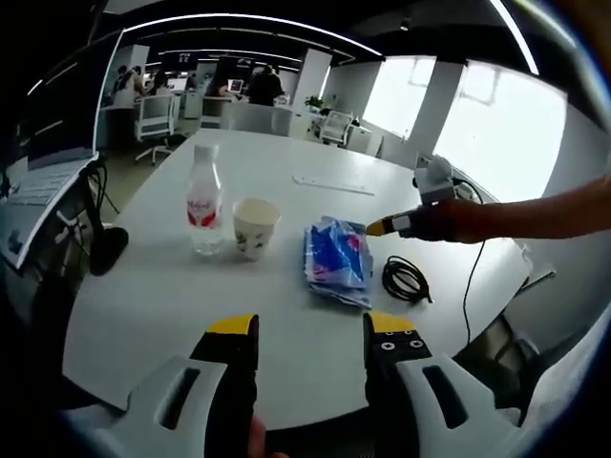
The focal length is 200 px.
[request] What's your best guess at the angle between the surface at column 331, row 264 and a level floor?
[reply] 36°
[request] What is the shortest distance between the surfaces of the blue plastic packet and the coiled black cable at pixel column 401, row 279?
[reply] 2.3 centimetres
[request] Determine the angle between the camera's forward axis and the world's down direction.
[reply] 54°
